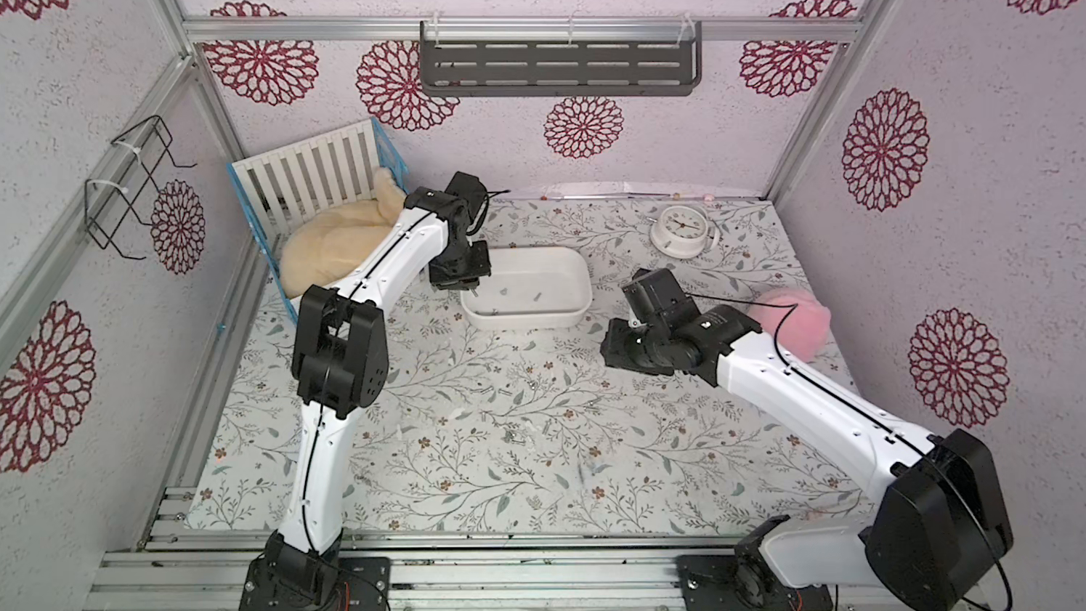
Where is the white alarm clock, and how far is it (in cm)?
(681, 230), 112.9 cm
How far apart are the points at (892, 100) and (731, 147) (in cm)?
30.6
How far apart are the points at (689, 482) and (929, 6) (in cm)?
83.0
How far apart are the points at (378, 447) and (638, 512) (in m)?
0.420
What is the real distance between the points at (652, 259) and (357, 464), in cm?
69.7
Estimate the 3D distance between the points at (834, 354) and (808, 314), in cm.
14.2
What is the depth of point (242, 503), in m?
0.827
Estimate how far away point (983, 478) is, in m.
0.425
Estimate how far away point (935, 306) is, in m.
0.829
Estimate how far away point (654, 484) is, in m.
0.846
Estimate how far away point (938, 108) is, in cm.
81.9
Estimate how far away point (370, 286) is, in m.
0.604
